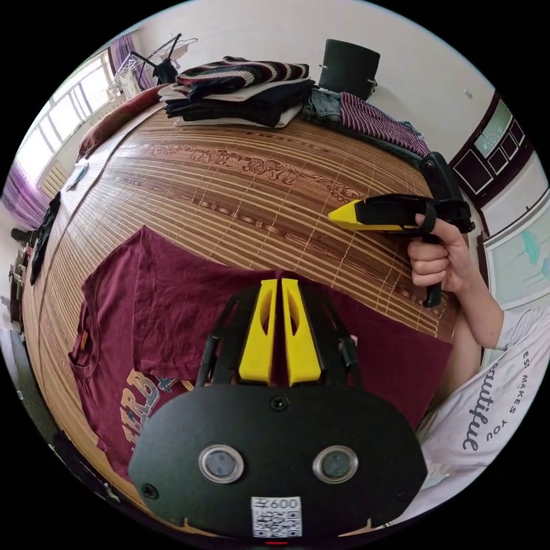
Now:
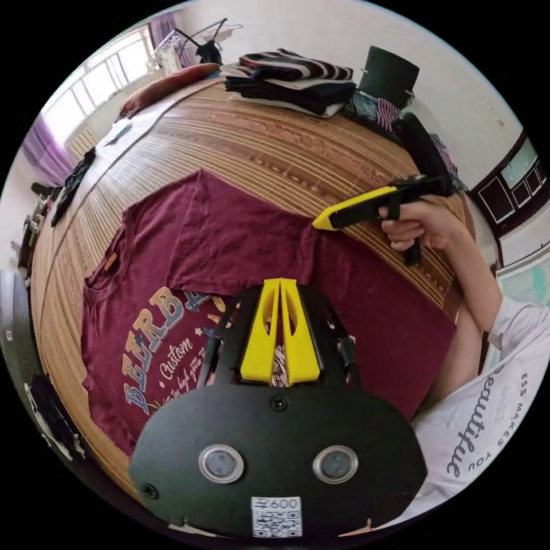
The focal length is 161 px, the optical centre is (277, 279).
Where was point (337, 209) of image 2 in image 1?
moved
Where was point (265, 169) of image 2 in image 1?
[212, 213]
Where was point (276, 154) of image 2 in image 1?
[222, 190]
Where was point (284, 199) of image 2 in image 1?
[236, 250]
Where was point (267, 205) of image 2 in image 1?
[216, 266]
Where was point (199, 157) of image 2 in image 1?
[144, 207]
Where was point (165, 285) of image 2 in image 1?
[134, 369]
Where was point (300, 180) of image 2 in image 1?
[253, 221]
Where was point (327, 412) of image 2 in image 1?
on the gripper
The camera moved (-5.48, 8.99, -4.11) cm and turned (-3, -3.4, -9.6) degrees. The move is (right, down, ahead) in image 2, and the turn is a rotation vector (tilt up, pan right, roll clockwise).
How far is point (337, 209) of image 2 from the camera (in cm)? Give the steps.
In image 1: it moved, so can't triangulate
Estimated depth ≈ 23.7 cm
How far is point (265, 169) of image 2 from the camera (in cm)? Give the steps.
In image 1: (212, 213)
Lens distortion: too large to triangulate
Estimated depth ≈ 30.7 cm
